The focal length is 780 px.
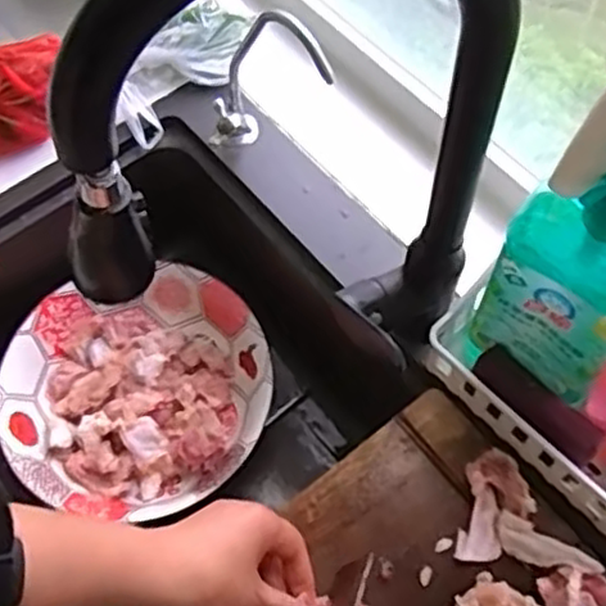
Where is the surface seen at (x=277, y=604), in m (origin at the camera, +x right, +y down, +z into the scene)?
(-0.016, 0.191, 0.516)

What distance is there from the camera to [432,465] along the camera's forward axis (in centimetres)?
61.4

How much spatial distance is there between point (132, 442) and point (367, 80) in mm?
451

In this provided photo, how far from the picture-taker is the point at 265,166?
0.75m

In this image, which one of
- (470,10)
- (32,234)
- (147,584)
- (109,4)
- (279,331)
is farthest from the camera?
(279,331)

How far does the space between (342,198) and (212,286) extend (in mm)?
175

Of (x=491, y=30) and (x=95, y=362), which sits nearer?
(x=491, y=30)

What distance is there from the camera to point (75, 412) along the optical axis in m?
0.79

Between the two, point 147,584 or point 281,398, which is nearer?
point 147,584

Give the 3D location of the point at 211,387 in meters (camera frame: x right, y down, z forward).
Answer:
(-0.094, 0.085, 0.807)

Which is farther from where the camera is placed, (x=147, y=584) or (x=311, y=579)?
(x=311, y=579)

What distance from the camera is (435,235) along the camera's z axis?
0.54m

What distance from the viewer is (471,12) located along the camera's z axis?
1.169ft

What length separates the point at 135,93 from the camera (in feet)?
2.50

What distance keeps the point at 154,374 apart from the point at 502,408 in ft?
1.20

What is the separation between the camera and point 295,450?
824 mm

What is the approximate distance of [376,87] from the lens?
33.29 inches

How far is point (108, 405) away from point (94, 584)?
1.213ft

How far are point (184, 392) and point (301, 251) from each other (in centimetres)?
19.2

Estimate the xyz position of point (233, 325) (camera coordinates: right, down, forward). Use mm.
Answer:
(-73, 23, 819)

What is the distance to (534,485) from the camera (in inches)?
23.60

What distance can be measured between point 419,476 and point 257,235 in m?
0.39

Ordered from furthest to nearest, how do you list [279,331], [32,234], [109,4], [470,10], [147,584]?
[279,331]
[32,234]
[147,584]
[470,10]
[109,4]
